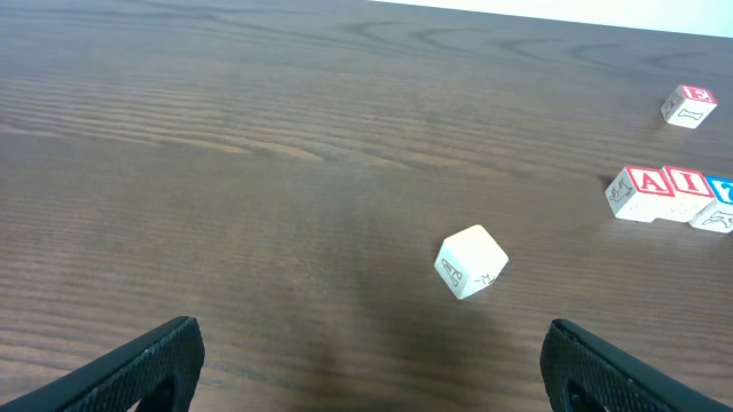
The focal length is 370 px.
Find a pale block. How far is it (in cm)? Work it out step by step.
Location: (688, 183)
Edges: (685, 222), (689, 170)
Size in pixels = sqrt((689 - 685)**2 + (222 - 170)**2) = 52 px
Physical size ~ 4.2 cm
Distance from the camera = focal length * physical size / size in pixels = 370 * 4.2 / 52 = 29.9 cm
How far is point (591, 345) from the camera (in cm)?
7.7
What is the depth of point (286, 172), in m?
0.30
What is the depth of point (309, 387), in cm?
19.7
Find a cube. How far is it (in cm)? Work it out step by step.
Location: (714, 219)
Edges: (710, 230), (717, 178)
Size in pixels = sqrt((717 - 710)**2 + (230 - 178)**2) = 52 px
Physical size ~ 4.1 cm
Distance from the camera = focal length * physical size / size in pixels = 370 * 4.1 / 52 = 29.2 cm
